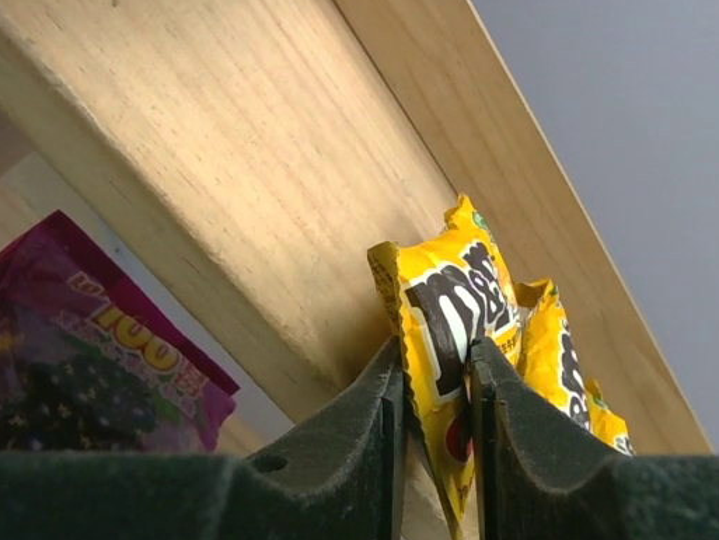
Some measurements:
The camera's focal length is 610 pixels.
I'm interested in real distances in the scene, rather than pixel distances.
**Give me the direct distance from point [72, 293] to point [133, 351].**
3.5 cm

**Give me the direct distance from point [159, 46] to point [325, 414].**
9.3 cm

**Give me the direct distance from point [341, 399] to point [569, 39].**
55.2 cm

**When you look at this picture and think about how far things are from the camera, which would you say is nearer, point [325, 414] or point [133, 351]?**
point [325, 414]

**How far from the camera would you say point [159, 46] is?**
14.2 cm

